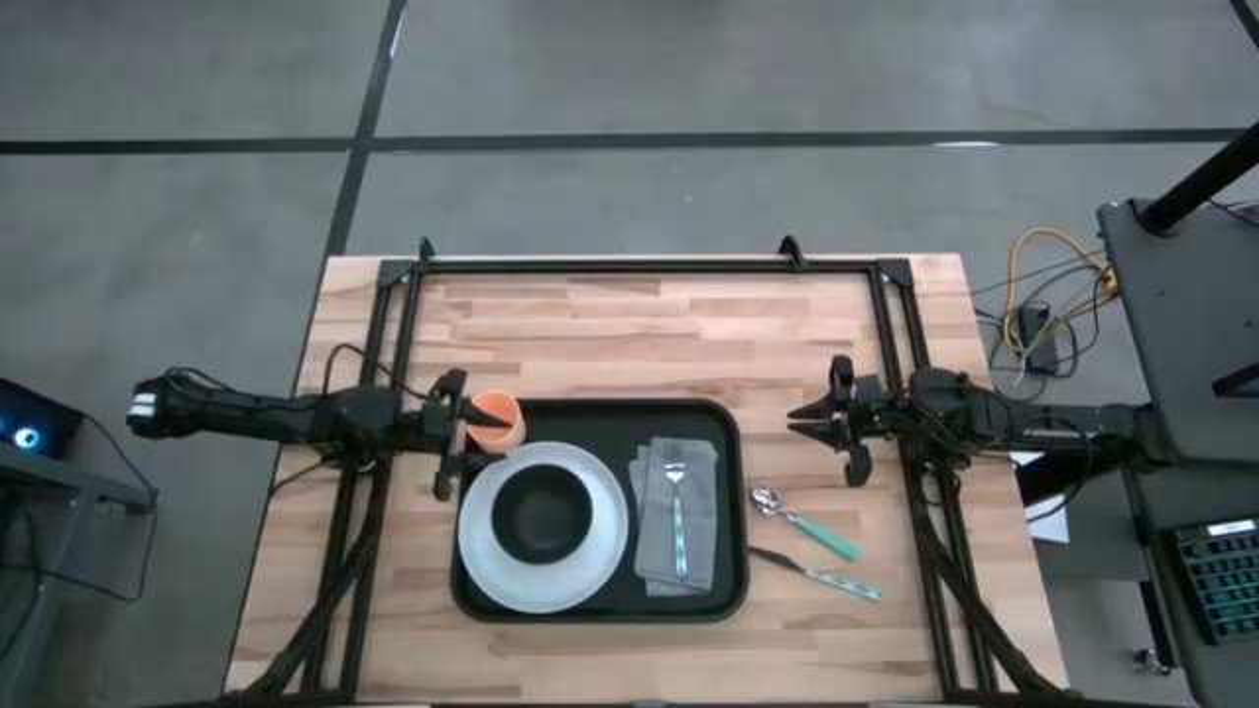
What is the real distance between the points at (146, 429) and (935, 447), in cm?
110.0
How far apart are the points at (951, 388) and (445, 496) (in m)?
0.677
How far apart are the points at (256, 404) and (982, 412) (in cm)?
98.3
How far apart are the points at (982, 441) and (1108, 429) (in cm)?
15.7
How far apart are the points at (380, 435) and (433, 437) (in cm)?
7.0
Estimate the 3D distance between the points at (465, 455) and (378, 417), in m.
0.136
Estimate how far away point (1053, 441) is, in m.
0.886
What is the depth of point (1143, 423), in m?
0.866
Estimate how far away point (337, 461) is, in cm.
91.3
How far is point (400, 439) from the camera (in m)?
0.869
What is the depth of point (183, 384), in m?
0.831
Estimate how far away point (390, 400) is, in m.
0.808
